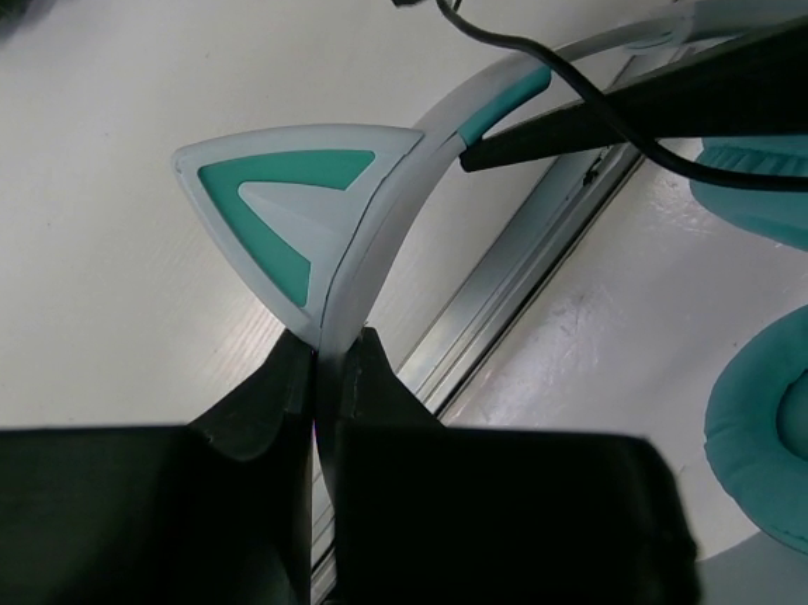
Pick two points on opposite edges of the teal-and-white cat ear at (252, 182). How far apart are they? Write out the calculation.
Physical size ≈ 4.0 cm
Edge pixels: (182, 148), (354, 232)
Apparent size = √((354 - 182)² + (232 - 148)²) = 191 px
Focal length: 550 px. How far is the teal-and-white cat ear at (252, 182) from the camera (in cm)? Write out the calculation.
Distance = focal length · physical size / apparent size = 550 · 4.0 / 191 = 11.5 cm
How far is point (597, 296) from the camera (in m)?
0.351
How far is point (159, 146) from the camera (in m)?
0.375
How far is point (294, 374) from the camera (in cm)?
10.5
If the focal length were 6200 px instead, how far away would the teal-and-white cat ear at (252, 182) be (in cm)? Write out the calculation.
Distance = focal length · physical size / apparent size = 6200 · 4.0 / 191 = 129.8 cm
